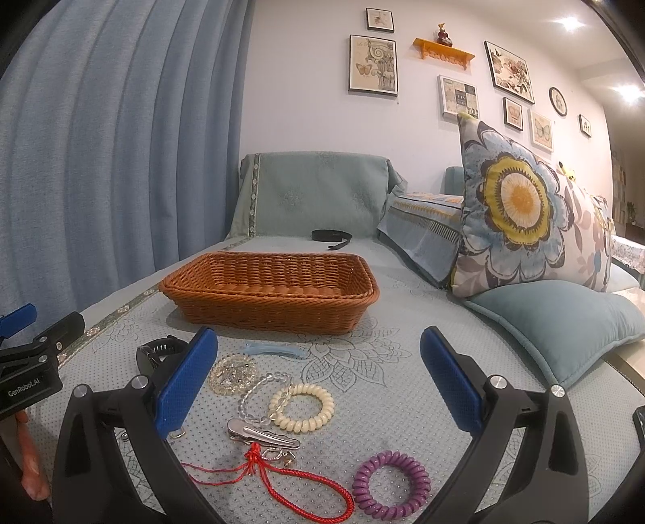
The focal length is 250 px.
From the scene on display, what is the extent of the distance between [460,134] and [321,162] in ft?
2.892

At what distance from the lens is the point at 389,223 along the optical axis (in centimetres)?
109.8

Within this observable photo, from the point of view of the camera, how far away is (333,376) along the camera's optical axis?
231mm

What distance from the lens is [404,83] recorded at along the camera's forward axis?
119.4 cm

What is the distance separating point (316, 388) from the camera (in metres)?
0.208

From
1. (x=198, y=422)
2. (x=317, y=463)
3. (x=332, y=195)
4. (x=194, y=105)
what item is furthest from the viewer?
(x=332, y=195)

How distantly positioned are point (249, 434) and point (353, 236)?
1.096 metres

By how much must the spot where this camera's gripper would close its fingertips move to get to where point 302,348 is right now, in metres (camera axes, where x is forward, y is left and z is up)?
(0.147, 0.023, -0.064)

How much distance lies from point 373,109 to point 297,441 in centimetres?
155.5

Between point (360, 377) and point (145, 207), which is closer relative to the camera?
point (360, 377)

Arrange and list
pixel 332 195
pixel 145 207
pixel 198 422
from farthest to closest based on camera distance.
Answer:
pixel 332 195
pixel 145 207
pixel 198 422

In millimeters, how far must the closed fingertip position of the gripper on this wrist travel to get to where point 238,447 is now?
121

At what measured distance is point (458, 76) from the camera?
114.4 cm

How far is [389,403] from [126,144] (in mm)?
846

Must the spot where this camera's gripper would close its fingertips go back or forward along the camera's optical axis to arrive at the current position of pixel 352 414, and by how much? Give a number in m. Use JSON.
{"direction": "forward", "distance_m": 0.051}

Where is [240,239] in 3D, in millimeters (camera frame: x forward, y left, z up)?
(1110, 379, 106)

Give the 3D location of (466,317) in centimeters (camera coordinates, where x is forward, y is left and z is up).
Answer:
(37.4, -25.4, -9.8)

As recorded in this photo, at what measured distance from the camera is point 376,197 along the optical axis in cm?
120.4

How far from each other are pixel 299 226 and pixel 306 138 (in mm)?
549

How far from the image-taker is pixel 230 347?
0.884 ft

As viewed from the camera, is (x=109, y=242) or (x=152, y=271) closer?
(x=109, y=242)

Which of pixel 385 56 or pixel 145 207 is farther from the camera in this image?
pixel 385 56

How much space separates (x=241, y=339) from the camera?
0.945 ft

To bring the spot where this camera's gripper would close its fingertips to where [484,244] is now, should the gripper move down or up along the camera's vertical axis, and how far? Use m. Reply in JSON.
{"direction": "up", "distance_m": 0.069}

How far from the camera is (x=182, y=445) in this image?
0.130 metres

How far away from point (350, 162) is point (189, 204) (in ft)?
2.649

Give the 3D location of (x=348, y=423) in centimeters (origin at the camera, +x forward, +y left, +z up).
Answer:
(17.1, -2.2, -13.2)
